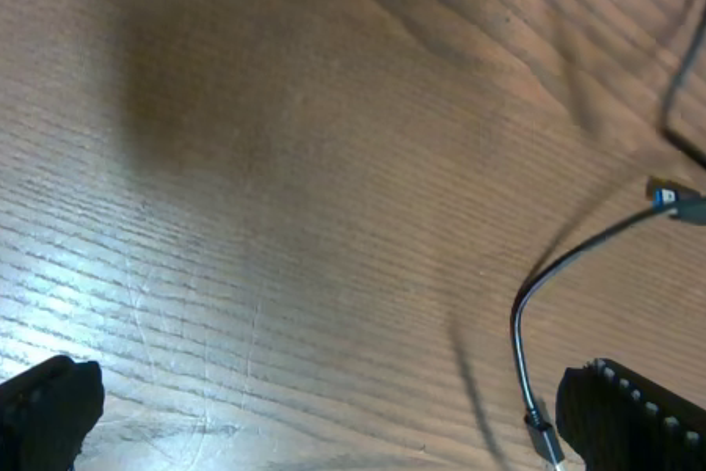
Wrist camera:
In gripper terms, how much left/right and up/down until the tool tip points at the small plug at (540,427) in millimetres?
111mm to the right / 152mm down
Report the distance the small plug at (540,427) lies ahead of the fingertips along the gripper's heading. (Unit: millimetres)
121mm
